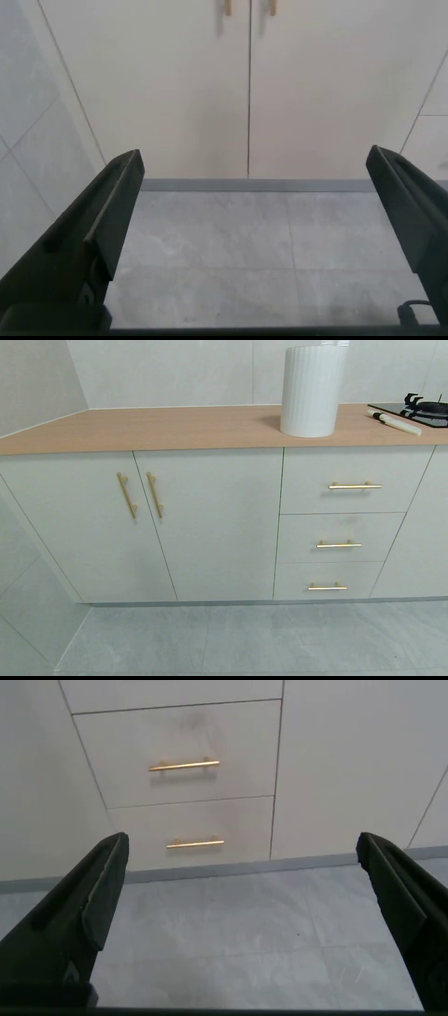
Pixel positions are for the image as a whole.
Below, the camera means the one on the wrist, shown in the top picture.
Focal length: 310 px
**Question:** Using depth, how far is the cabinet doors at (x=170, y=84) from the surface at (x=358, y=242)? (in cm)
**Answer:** Just about 68.0 centimetres.

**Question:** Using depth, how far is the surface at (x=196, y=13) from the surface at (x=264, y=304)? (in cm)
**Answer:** Just about 68.3 centimetres.

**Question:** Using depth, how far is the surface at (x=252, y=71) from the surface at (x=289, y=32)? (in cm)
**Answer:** Just about 11.3 centimetres.

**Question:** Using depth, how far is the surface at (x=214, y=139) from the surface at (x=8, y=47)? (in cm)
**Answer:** Just about 47.1 centimetres.

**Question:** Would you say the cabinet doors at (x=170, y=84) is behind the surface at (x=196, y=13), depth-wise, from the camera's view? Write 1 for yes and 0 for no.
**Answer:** 1

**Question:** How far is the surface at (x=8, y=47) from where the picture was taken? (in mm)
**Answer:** About 572 millimetres from the camera.

